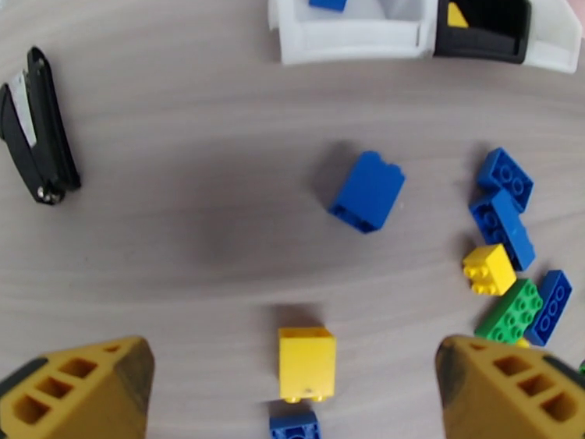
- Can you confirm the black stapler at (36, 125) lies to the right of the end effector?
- no
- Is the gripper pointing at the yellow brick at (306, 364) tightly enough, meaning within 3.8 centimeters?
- no
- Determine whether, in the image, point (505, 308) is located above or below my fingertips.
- above
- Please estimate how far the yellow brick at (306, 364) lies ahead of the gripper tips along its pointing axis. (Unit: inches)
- 2.0 inches
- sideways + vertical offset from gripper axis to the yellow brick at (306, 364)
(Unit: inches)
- right: 0.3 inches, down: 3.0 inches
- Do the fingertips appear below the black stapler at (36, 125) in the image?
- yes
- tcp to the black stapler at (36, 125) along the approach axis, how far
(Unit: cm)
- 13.3 centimeters
